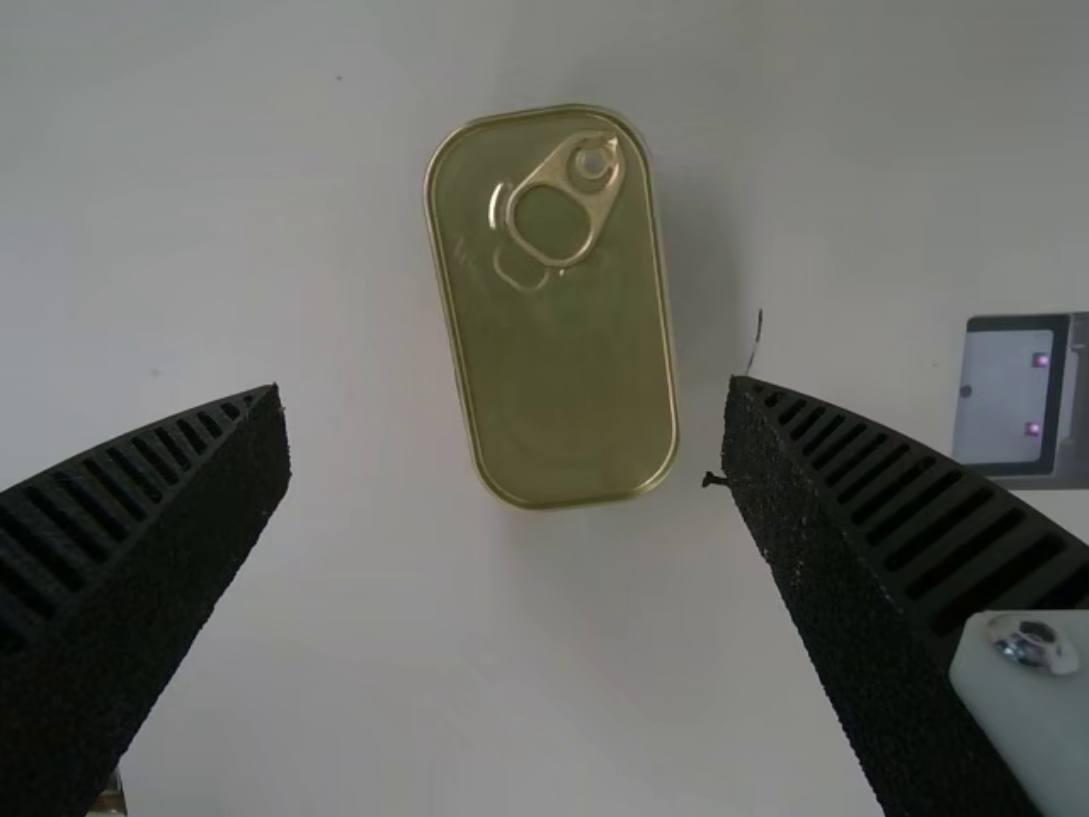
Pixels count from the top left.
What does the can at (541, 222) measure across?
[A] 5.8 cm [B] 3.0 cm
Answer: [A]
